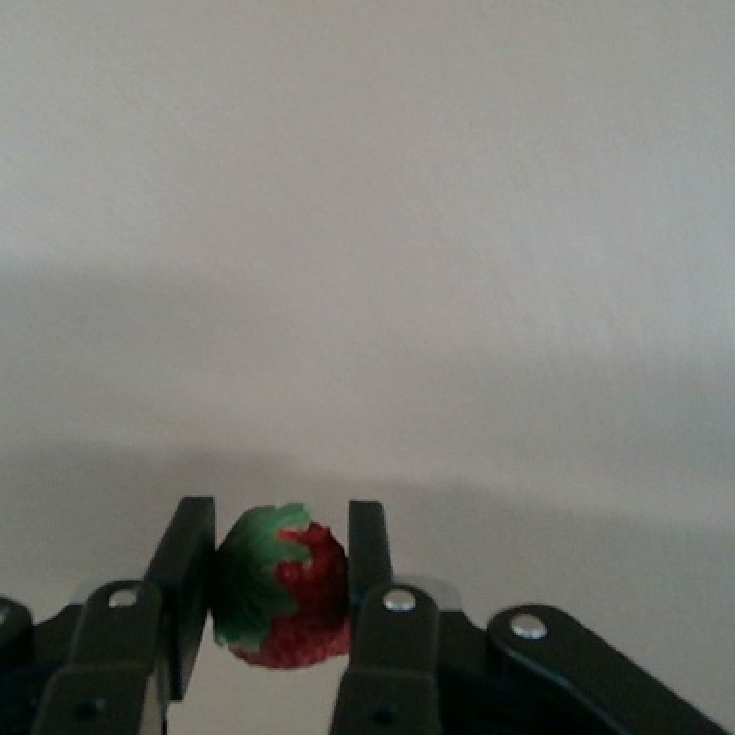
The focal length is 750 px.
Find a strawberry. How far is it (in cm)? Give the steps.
Pixel: (279, 597)
Opposite edges: (280, 507), (280, 666)
Apparent span = 666 - 507 = 159 px
Real span ≈ 3.0 cm
Depth = focal length * real span / apparent span = 750 * 3.0 / 159 = 14.2 cm
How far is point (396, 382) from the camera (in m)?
0.215
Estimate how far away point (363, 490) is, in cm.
21.5
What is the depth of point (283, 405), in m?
0.215
